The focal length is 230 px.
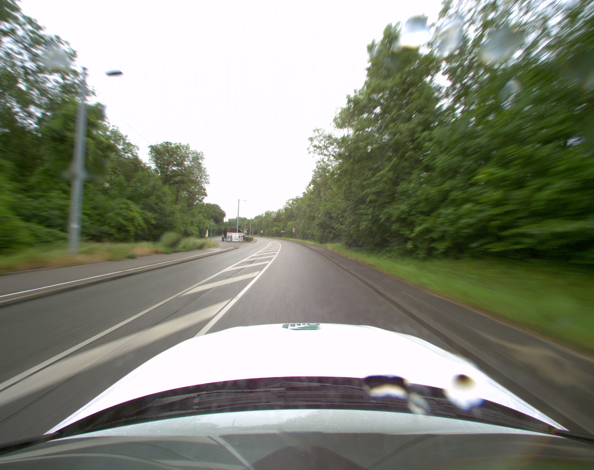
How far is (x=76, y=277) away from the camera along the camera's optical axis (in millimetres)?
7876

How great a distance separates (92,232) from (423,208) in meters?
21.5

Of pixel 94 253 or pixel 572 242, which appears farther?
pixel 94 253

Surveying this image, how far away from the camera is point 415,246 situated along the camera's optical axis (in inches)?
520

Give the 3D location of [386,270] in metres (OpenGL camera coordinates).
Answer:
(3.53, -1.39, -9.12)

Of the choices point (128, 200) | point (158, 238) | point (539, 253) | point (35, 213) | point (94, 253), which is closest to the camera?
point (539, 253)

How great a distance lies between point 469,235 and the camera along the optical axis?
9046 millimetres

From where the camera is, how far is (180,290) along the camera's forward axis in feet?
22.1

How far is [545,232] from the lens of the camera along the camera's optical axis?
621cm

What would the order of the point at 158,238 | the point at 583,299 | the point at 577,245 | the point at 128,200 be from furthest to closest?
the point at 158,238 → the point at 128,200 → the point at 577,245 → the point at 583,299

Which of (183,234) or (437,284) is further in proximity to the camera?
(183,234)

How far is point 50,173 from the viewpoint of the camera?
16.5 meters

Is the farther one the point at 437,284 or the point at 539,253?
the point at 539,253

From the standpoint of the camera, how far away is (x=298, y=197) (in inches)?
3058

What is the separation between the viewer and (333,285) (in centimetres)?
720

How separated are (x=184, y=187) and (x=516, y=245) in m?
44.2

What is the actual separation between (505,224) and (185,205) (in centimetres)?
5711

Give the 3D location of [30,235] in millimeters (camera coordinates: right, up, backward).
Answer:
(-11760, -6, -10307)

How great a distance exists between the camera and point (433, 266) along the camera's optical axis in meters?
10.1

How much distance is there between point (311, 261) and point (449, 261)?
7197mm

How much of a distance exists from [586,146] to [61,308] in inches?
503

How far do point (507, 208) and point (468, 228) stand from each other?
1850 millimetres

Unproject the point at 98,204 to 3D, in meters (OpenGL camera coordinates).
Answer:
(-14.94, 2.22, -17.52)
